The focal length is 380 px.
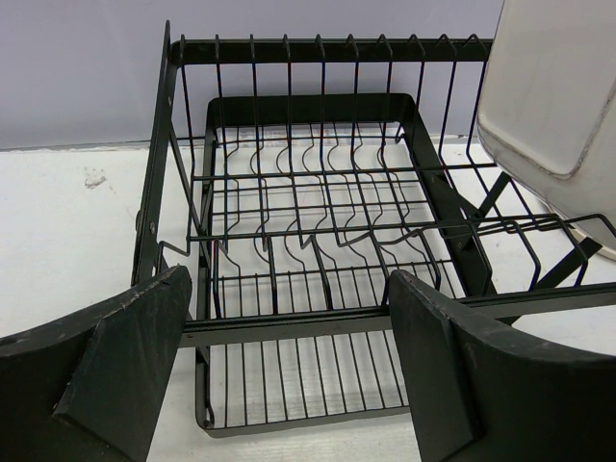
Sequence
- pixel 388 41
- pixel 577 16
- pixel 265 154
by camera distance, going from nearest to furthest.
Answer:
pixel 577 16
pixel 388 41
pixel 265 154

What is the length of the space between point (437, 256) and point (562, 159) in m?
0.265

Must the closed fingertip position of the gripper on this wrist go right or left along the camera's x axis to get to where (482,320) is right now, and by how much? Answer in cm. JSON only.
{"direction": "right", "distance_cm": 5.0}

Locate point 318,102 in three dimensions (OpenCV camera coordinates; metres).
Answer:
(0.024, -0.184, 0.527)

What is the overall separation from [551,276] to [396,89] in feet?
1.183

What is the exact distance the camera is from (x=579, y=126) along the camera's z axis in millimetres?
179

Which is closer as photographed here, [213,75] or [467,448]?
[467,448]

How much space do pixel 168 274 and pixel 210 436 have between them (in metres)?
0.266

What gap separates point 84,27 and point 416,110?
0.413 m

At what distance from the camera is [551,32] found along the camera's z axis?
0.641ft

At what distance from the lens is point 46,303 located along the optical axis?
1.279ft

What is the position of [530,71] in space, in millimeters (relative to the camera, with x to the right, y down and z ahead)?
(128, -91, 209)

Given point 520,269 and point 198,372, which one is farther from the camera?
point 520,269

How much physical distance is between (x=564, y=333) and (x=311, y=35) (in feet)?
1.479

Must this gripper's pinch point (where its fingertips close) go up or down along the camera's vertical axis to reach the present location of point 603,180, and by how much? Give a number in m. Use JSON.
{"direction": "up", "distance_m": 0.042}

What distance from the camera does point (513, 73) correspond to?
0.727ft

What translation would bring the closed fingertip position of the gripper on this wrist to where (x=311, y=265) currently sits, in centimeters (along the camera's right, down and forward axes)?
(1.7, 1.8, 27.8)

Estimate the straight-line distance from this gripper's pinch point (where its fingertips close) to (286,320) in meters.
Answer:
0.019

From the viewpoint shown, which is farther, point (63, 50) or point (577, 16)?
point (63, 50)

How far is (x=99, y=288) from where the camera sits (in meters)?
0.403

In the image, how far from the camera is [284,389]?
1.184 ft

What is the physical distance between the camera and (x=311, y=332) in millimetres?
159

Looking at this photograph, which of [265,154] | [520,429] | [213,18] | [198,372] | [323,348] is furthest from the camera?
[265,154]

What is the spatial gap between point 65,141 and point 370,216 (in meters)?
0.430

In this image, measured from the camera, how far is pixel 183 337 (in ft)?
0.500

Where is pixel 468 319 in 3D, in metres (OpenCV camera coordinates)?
(0.041, 0.021, 0.091)

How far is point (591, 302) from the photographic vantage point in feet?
0.560
